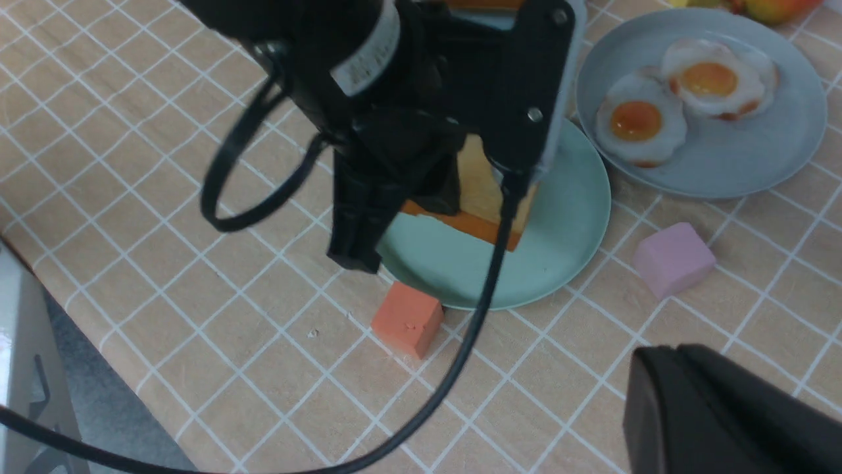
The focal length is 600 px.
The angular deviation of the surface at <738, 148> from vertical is 88°.
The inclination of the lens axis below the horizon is 62°.
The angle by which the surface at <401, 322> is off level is 3°.
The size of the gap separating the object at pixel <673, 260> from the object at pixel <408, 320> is 13.7 cm.
